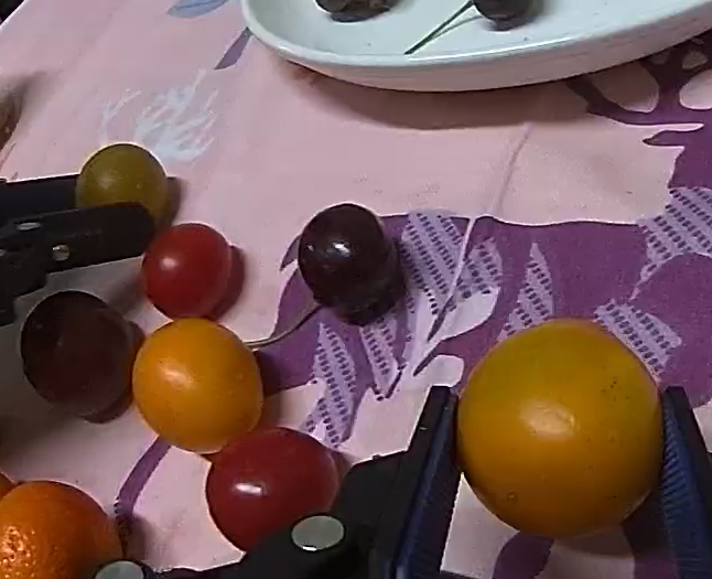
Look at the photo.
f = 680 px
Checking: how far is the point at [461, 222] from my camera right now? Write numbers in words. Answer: nineteen centimetres
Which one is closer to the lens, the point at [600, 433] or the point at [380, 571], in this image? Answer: the point at [380, 571]
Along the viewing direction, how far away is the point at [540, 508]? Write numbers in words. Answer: ten centimetres
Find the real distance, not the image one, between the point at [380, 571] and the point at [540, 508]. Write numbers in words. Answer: four centimetres
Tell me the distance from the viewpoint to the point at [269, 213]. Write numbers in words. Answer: twenty-three centimetres
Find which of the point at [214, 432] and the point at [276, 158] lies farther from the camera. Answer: the point at [276, 158]
